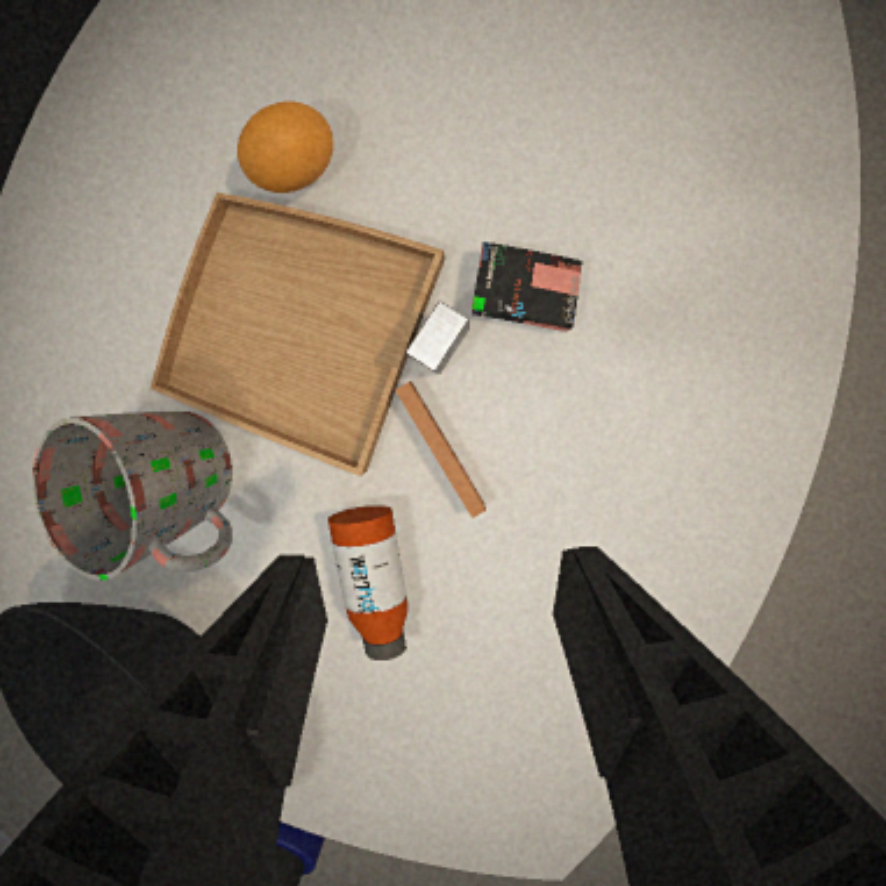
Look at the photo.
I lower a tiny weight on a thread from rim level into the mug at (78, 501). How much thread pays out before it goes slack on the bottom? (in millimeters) 112mm
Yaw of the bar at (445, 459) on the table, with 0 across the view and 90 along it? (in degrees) 59°
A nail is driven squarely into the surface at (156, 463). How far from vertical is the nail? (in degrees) 89°
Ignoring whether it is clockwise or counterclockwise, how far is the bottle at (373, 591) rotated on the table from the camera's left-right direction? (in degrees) 83°
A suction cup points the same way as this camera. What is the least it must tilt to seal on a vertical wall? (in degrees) 82°
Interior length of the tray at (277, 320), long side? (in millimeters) 168mm
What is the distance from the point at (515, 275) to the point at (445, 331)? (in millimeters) 63mm
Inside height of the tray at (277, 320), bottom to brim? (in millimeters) 16mm
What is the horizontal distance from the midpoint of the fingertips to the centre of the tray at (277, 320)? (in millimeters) 146mm
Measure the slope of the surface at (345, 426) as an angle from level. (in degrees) 0°
